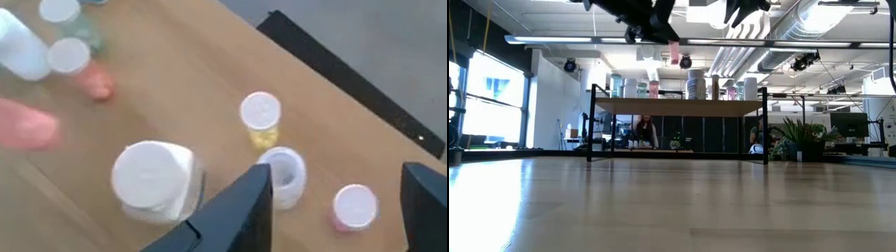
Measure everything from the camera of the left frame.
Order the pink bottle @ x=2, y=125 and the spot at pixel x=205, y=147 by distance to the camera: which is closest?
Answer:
pink bottle @ x=2, y=125
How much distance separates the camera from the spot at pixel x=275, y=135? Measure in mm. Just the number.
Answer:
338
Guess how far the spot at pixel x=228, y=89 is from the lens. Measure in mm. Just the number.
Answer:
372
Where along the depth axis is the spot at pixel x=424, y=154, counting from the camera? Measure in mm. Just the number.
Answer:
330
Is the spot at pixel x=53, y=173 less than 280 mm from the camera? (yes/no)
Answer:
no
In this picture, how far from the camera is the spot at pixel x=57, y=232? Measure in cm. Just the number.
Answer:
51
